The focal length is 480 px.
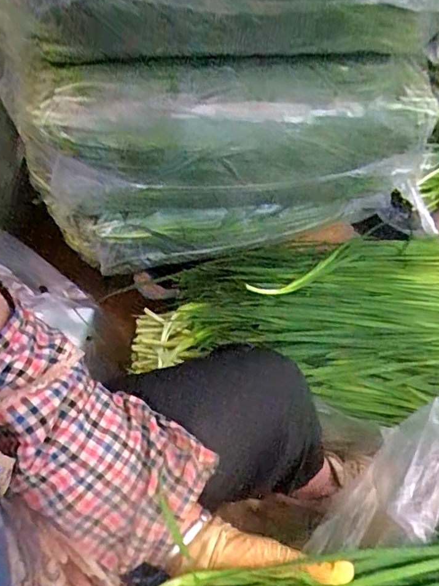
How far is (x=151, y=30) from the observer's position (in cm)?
58.3

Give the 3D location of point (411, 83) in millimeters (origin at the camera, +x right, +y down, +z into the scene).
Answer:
(283, -309, 720)

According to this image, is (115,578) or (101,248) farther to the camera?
(101,248)

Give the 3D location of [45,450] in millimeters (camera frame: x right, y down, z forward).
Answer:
(-121, 110, 334)

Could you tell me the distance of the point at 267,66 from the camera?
0.649 metres

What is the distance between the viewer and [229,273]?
0.840 m

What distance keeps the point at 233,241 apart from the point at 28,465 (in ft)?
1.988

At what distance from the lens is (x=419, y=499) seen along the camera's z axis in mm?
454

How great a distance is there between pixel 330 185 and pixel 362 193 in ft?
0.334

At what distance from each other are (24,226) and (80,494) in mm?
666

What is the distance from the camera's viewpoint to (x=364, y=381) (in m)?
0.675

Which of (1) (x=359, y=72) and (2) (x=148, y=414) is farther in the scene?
(1) (x=359, y=72)

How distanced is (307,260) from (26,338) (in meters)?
0.576

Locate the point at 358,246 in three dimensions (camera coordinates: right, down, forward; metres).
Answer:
(0.233, -0.078, 0.808)

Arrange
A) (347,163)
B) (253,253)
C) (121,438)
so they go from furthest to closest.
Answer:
(253,253) → (347,163) → (121,438)

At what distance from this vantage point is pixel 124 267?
0.824 metres

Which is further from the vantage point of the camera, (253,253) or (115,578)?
(253,253)

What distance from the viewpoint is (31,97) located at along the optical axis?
0.579 metres

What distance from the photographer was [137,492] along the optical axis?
36.1 centimetres

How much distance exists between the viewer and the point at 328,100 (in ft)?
2.288

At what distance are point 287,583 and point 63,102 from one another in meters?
0.539

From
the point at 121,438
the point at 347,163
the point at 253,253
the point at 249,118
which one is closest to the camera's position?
the point at 121,438

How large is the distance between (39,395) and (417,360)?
1.805ft
